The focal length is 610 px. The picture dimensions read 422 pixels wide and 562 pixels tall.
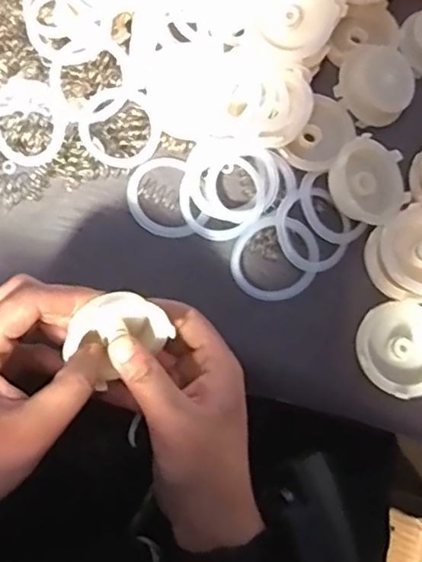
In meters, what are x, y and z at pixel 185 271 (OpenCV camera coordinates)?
(-0.017, -0.007, 0.407)

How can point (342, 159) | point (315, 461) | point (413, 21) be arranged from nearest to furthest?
point (315, 461) → point (342, 159) → point (413, 21)

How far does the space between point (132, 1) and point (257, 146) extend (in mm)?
133

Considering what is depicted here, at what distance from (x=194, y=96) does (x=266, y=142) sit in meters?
0.057

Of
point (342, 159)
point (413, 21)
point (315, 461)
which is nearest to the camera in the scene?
point (315, 461)

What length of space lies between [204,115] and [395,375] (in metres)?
0.200

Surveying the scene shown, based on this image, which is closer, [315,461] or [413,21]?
[315,461]

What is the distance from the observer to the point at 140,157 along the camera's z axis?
38.8 cm

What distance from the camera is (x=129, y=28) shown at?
1.302ft

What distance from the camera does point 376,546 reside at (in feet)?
1.745

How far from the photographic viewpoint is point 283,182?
38.4cm

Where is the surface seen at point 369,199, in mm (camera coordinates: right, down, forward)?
(100, -52, 393)

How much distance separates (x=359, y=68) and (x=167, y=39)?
0.127 m

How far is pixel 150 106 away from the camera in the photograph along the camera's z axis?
0.391m

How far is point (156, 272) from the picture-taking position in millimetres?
402

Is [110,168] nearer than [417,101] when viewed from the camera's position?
Yes

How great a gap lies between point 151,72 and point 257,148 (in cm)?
8.7

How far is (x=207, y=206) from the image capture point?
1.262 feet

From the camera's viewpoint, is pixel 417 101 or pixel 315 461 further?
pixel 417 101

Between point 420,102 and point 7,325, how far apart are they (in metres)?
0.315

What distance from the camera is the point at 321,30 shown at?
1.221 feet

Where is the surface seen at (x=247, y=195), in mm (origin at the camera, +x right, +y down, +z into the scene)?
(23, -55, 393)

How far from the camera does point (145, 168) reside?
38.9cm
